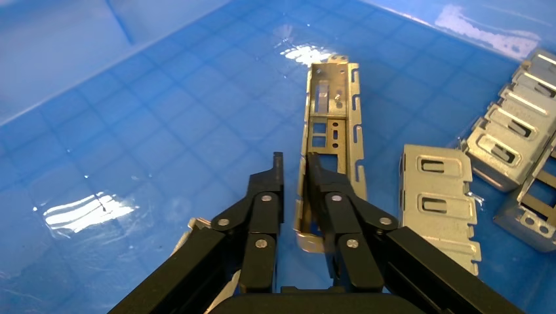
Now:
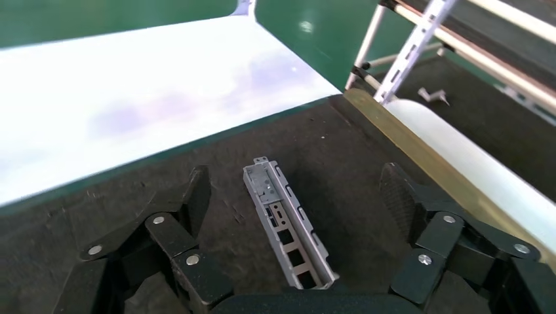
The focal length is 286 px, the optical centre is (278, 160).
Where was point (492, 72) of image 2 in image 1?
out of view
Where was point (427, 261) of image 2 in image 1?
on the gripper
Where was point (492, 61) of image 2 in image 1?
out of view
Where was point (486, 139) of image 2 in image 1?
out of view
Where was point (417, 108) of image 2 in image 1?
out of view
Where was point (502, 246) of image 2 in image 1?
on the gripper
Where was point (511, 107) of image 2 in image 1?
out of view
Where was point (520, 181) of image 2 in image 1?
out of view
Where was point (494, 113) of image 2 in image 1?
out of view
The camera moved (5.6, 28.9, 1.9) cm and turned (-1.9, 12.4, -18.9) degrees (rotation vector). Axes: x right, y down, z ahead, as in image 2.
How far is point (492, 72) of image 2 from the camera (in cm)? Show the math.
In image 1: out of view, so can't triangulate
Depth ≈ 77.7 cm
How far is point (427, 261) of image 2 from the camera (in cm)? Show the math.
In image 1: it moves with the camera, so can't triangulate
Depth ≈ 8.5 cm
